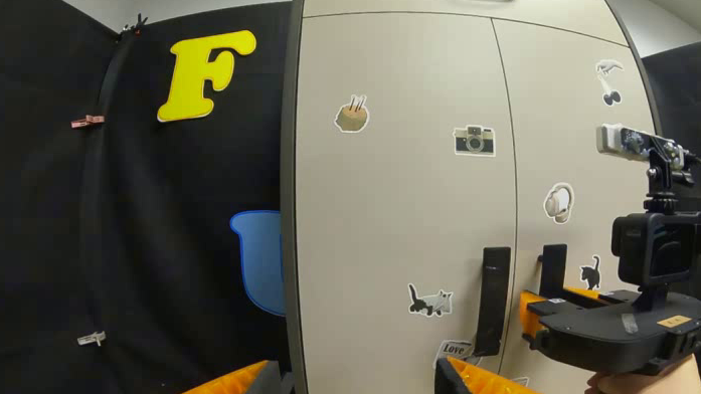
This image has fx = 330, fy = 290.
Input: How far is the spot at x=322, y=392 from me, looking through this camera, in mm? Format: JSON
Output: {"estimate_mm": 360}
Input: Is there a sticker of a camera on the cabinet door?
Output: Yes, there is
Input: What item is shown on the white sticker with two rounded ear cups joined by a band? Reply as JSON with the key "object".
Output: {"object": "headphones"}
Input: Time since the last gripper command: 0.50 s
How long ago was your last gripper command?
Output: 0.50 s
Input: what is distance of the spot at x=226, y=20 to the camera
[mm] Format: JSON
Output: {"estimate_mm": 818}
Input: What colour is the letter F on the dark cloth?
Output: Bright yellow
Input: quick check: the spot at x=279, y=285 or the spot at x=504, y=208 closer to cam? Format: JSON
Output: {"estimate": "spot at x=504, y=208"}
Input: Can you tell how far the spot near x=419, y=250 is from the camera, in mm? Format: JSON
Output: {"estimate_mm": 354}
